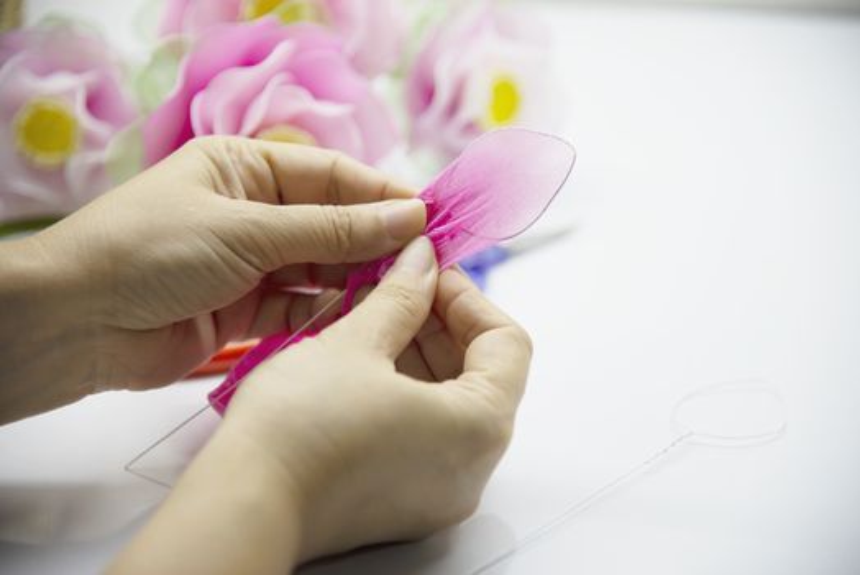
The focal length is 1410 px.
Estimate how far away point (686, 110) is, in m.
0.913
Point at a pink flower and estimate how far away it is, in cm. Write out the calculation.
Location: (271, 94)
Opposite edges: (176, 87), (379, 101)
Apparent size = sqrt((379 - 176)^2 + (101 - 87)^2) = 203 px
Physical size ≈ 10.0 cm
Distance = focal length * physical size / apparent size = 1410 * 10.0 / 203 = 69.5 cm
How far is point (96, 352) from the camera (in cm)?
62.9
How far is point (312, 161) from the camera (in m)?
0.654
